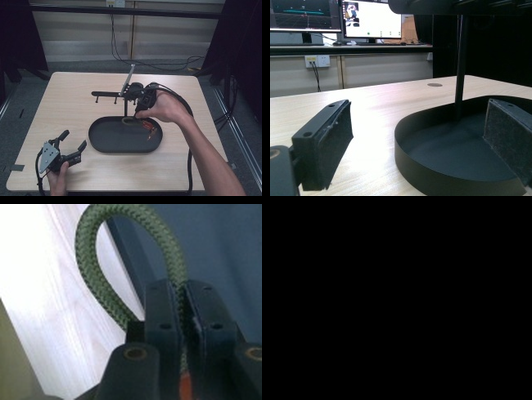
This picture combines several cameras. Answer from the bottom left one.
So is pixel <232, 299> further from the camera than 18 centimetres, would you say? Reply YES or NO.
YES
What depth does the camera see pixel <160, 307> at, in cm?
Around 9.0 centimetres.
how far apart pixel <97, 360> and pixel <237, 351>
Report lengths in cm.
About 24.8 centimetres apart.
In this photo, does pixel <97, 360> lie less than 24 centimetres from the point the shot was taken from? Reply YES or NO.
NO
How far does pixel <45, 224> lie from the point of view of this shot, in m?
Estimated at 0.290 metres.
